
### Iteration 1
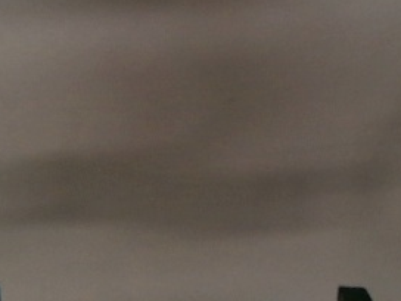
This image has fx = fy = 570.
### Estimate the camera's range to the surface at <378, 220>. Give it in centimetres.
Approximately 23.9 centimetres


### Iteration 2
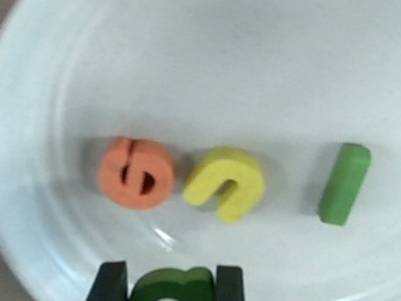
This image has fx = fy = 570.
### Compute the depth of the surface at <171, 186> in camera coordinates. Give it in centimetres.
Approximately 19.7 centimetres

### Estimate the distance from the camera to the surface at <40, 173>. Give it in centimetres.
Approximately 19.4 centimetres

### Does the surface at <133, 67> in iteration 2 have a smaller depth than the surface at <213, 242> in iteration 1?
Yes

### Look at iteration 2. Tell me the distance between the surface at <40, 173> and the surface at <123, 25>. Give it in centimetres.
Approximately 5.8 centimetres


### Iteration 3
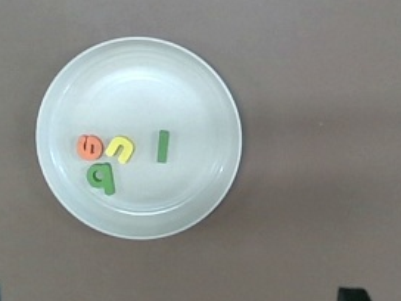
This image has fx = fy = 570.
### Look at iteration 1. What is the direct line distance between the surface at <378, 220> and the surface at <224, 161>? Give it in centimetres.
Approximately 7.0 centimetres

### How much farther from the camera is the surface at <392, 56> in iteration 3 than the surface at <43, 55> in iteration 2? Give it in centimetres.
37.7 centimetres

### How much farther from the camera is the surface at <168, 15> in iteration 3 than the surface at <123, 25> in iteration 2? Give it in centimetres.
37.2 centimetres

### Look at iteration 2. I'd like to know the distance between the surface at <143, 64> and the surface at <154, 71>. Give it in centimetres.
Approximately 0.4 centimetres

